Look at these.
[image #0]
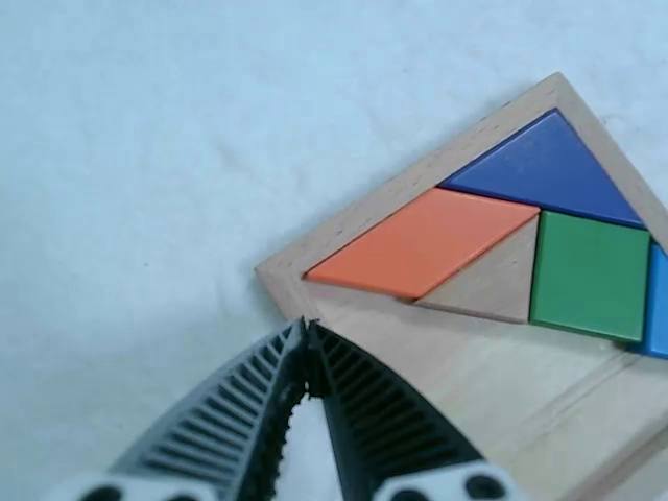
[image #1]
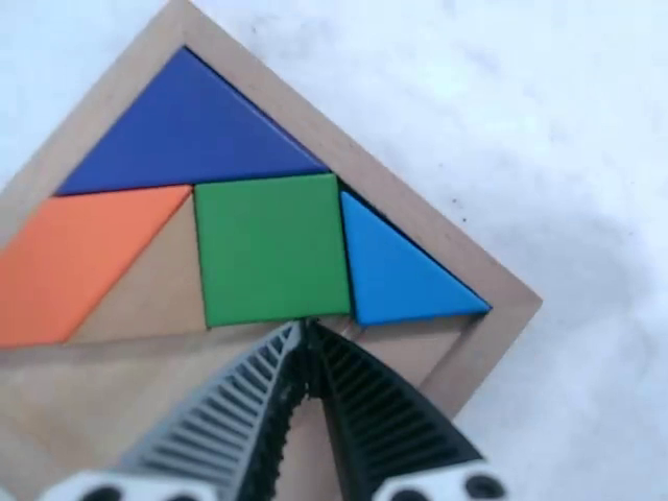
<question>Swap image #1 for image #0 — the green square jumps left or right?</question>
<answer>Right.</answer>
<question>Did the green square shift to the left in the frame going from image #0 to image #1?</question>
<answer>Yes.</answer>
